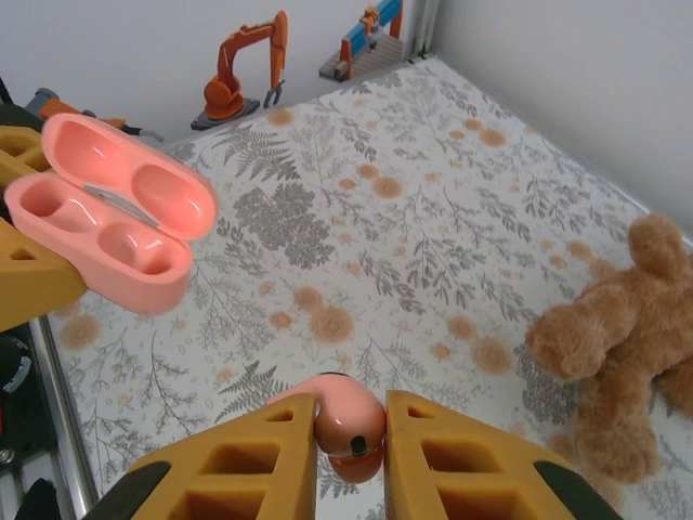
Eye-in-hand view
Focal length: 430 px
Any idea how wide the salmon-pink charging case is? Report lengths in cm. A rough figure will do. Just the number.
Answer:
6
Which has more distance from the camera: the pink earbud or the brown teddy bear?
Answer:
brown teddy bear
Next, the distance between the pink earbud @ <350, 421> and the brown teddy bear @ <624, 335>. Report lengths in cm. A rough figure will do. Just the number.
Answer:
39
